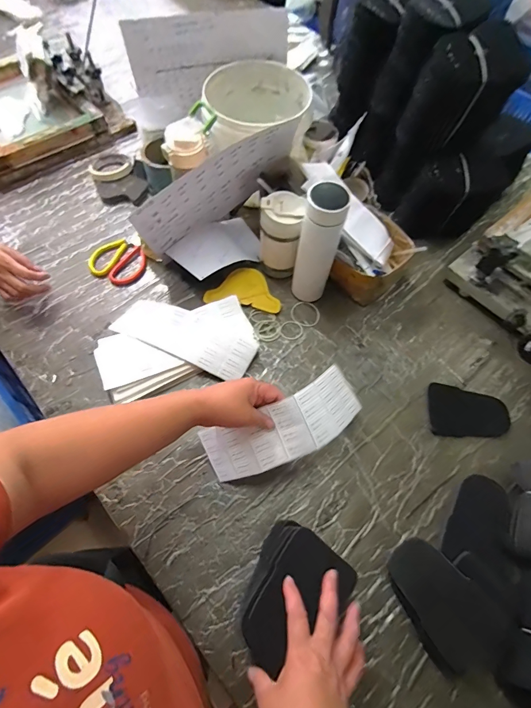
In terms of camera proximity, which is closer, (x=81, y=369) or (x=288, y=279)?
(x=81, y=369)

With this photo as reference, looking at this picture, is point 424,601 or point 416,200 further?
point 416,200

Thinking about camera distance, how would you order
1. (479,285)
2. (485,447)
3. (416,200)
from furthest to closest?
(416,200) > (479,285) > (485,447)

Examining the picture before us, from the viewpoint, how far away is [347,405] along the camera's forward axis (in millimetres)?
548

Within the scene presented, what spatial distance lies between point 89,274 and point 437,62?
0.701 m

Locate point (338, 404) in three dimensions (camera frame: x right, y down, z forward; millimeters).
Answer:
(110, 76, 535)

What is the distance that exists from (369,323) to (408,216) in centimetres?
28.3

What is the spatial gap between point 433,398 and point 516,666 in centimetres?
35.4

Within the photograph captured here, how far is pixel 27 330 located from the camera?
64.7 cm

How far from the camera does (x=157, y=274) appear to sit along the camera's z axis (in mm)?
717

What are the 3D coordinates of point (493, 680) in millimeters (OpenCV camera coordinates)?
(288, 412, 448)

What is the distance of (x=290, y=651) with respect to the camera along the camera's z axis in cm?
35.8

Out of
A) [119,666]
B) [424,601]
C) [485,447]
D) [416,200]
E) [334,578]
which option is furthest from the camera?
[416,200]

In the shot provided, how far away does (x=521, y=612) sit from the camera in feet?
1.499

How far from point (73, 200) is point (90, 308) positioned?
0.306 metres

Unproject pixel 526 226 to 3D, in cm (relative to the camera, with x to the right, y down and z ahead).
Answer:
(52.0, -25.5, 70.8)

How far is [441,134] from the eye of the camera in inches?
24.90

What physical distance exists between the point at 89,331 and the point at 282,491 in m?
0.448

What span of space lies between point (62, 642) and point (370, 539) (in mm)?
426

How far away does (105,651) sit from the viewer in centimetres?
22.2

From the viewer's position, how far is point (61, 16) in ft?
3.620

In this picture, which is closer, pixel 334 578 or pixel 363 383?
pixel 334 578

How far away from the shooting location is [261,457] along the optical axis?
0.504 m
